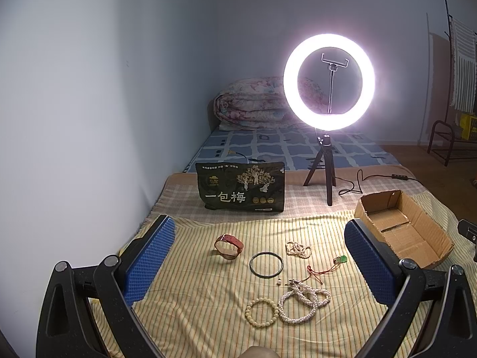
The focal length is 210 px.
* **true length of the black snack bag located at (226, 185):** 23.6 cm
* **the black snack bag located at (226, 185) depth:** 54.7 cm
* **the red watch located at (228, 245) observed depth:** 40.6 cm
